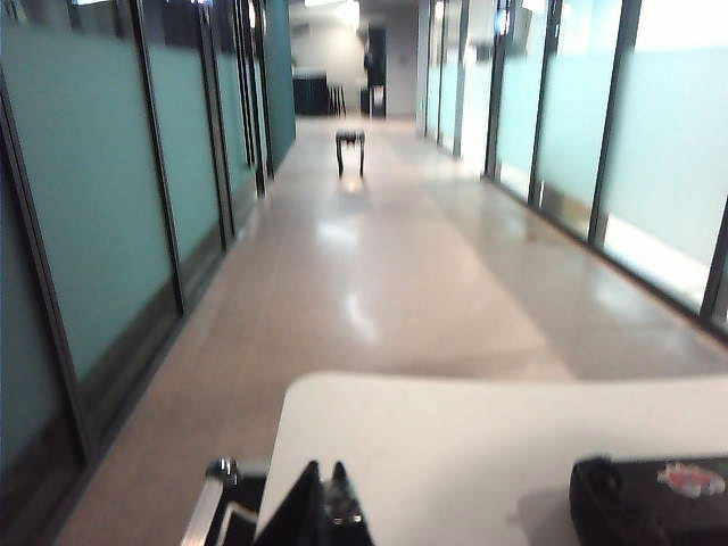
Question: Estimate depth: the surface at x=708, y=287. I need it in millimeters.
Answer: 2182 mm

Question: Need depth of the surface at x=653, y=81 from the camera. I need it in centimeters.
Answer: 252.3 cm

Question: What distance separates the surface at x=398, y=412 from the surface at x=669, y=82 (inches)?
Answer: 99.0 in

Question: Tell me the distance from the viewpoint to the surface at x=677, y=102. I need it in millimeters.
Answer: 2356 mm

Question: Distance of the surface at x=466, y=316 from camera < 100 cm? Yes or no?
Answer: no

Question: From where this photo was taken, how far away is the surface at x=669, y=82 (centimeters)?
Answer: 240.6 cm

